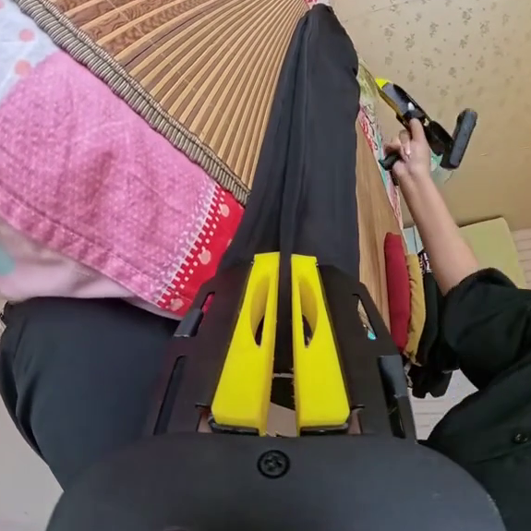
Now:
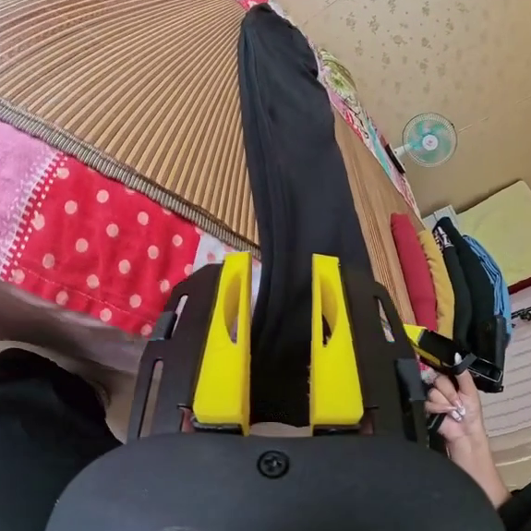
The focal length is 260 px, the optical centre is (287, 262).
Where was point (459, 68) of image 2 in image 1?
[475, 104]
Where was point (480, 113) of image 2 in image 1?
[483, 148]
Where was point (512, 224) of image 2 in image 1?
[485, 255]
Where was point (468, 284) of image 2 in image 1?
[438, 306]
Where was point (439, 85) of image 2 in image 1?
[452, 113]
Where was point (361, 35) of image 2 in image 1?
[393, 48]
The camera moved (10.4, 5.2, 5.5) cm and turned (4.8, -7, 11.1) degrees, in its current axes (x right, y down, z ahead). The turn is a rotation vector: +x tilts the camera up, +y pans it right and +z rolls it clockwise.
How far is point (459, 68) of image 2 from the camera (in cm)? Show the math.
Match in image 1: (475, 104)
Lens distortion: too large to triangulate
Depth by eye ≈ 131.9 cm
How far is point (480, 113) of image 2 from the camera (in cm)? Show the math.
Match in image 1: (483, 148)
Lens distortion: too large to triangulate
Depth by eye ≈ 158.1 cm
